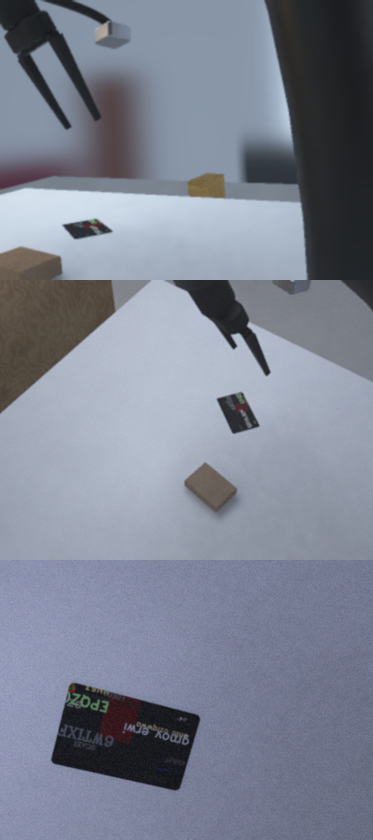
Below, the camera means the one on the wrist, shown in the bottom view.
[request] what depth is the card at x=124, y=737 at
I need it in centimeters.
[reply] 26.9 cm
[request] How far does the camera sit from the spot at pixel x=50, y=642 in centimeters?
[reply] 25.5 cm
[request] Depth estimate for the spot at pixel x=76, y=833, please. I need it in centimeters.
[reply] 27.6 cm
